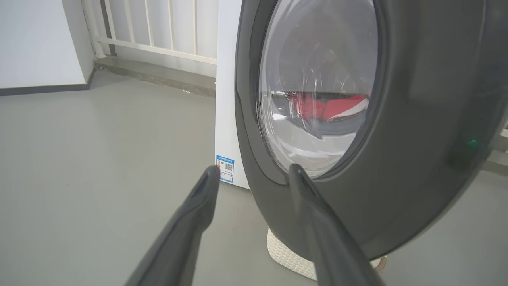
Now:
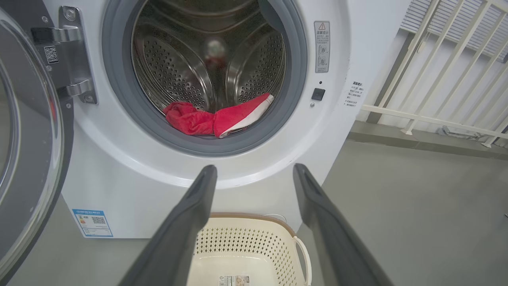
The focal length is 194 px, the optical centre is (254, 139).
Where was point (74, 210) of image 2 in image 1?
[217, 156]
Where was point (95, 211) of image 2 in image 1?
[229, 159]
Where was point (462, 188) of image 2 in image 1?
out of view
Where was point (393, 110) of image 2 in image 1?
out of view
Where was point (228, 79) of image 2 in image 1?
[336, 81]
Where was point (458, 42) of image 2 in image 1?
out of view
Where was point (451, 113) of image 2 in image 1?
out of view
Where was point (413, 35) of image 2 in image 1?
out of view
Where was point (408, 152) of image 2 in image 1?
out of view
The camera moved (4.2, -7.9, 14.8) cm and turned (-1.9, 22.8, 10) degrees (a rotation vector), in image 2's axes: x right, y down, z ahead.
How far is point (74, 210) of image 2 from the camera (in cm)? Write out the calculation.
Match in image 1: (217, 156)
Lens distortion: too large to triangulate
Depth ≈ 41.6 cm
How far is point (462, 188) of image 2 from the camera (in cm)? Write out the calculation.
Match in image 1: out of view, so can't triangulate
Depth ≈ 105.8 cm
